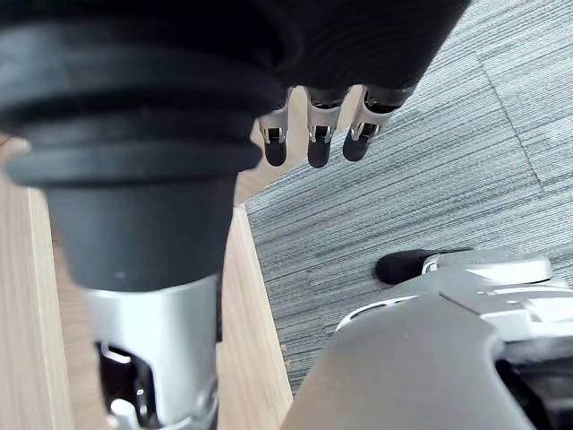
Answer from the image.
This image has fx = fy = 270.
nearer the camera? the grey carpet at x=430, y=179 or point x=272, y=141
Point x=272, y=141

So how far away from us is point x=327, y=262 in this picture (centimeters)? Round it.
63 centimeters

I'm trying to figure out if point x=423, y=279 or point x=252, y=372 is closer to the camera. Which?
Point x=423, y=279

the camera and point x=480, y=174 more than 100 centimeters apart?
No

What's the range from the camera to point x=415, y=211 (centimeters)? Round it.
57 centimeters

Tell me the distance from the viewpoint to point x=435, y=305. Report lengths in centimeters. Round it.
10 centimeters

